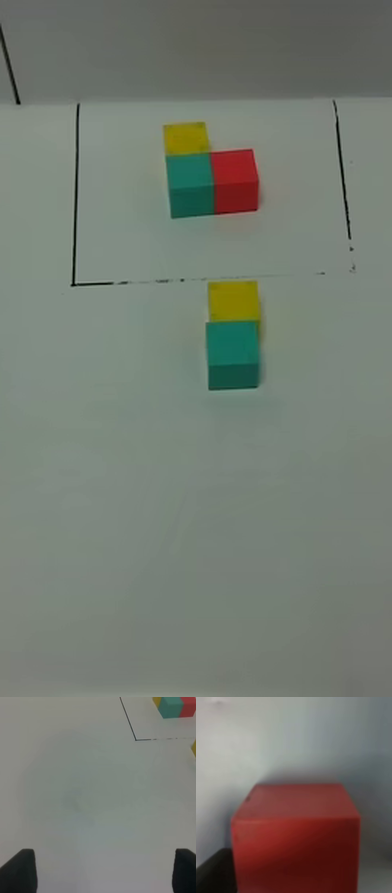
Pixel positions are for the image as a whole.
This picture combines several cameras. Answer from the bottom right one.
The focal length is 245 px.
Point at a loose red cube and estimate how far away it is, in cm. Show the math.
Location: (295, 836)
Endpoints: (232, 838), (359, 838)
Apparent span = 359 - 232 = 127 px
True span ≈ 4.4 cm
Depth = focal length · true span / apparent span = 245 · 4.4 / 127 = 8.5 cm
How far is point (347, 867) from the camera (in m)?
0.089
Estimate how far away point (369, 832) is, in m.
0.117
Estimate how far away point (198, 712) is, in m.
0.099
